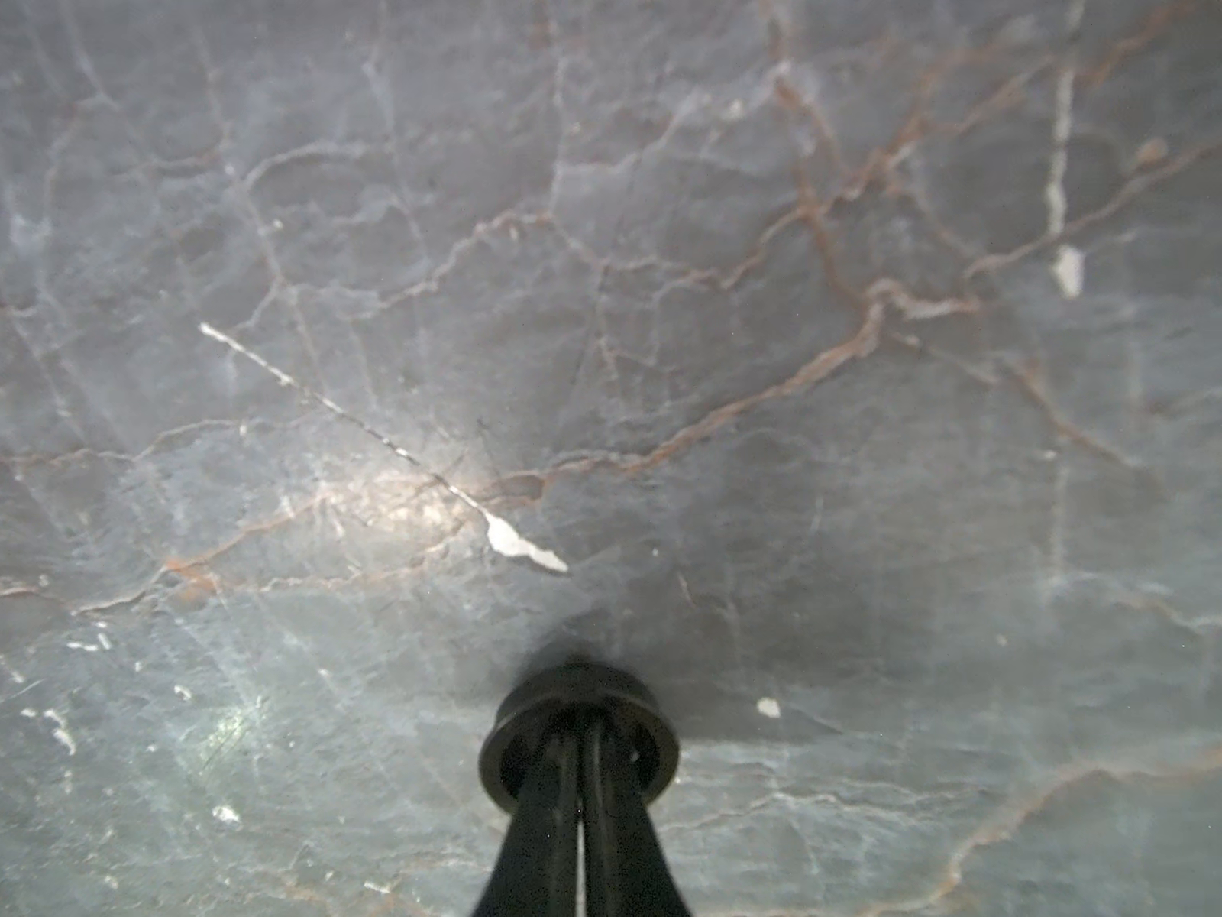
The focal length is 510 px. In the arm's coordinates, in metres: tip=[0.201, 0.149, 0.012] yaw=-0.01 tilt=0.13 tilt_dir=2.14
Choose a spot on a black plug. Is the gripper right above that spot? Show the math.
Black plug: pixel (578, 704)
Going straight down, the gripper lands at: (606, 721)
Error right in the picture ≈ -0.005 m
Error up in the picture ≈ 0.011 m
Picture right, in the arm's axes = (cos(yaw), sin(yaw)) = (cos(-0.01), sin(-0.01)) = (1.000, -0.010)
Picture up, in the arm's axes = (-sin(yaw), cos(yaw)) = (0.010, 1.000)
Move = error right × picture right + error up × picture up = -0.005 × (1.000, -0.010) + 0.011 × (0.010, 1.000) = (-0.005, 0.011) m
New position = tip + move = (0.201, 0.149) + (-0.005, 0.011) = (0.196, 0.160) m
Distance to move = √((-0.005)² + 0.011²) = 0.012 m
Lined up (within 0.02 m)? 0.012 < 0.02, so yes
